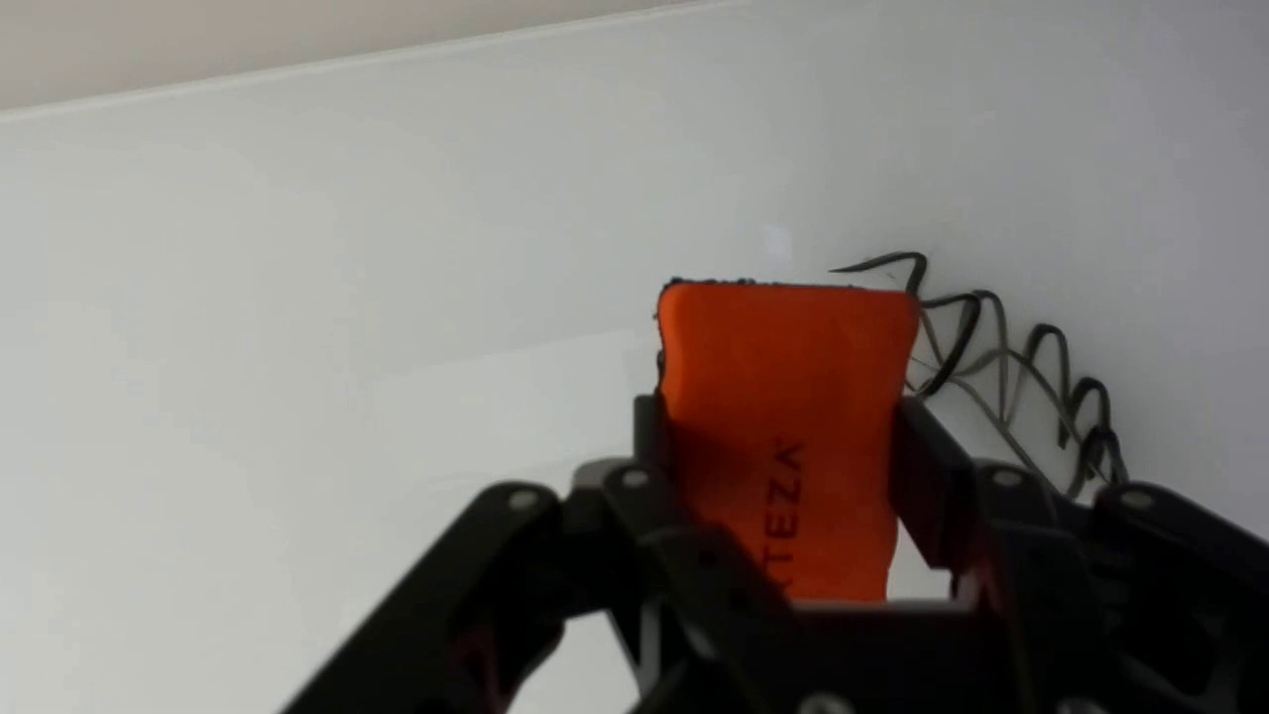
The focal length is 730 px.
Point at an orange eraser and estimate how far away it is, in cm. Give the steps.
Pixel: (782, 376)
Edge pixels: (666, 431), (891, 449)
Span in the image = √((891 − 666)² + (449 − 431)²) = 226 px
Actual span ≈ 4.8 cm
Depth = focal length × actual span / span in the image = 730 × 4.8 / 226 = 15.5 cm
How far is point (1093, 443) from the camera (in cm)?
28.7
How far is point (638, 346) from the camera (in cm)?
29.2
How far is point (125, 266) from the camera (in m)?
0.313
